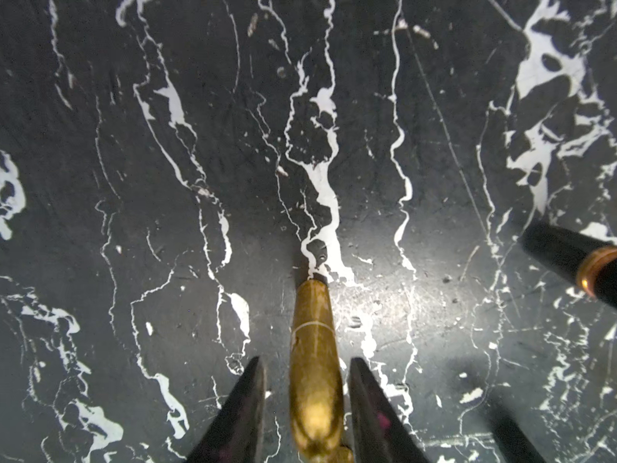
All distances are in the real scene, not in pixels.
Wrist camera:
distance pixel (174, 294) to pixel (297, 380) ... 3.5 inches
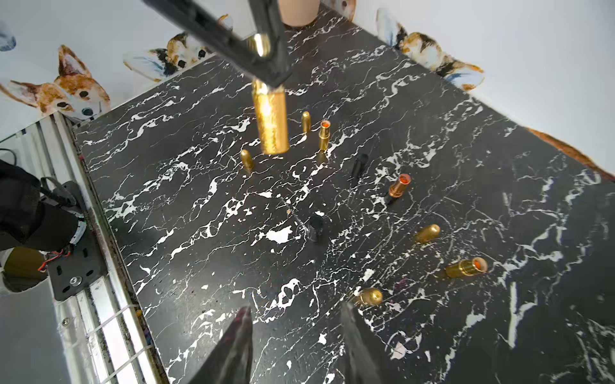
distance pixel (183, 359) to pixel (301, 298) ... 6.8 inches
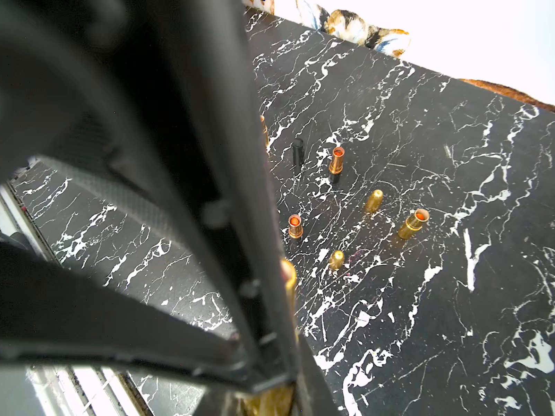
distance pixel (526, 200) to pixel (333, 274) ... 11.5 inches
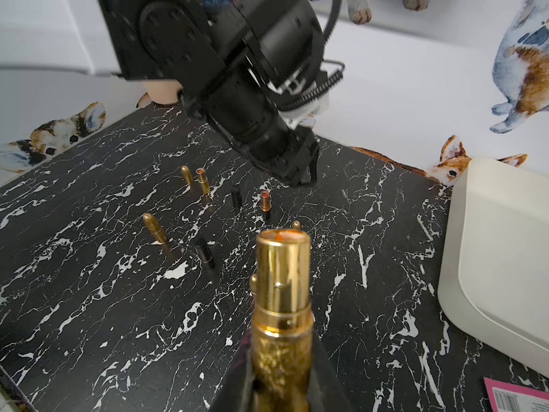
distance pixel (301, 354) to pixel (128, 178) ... 23.6 inches
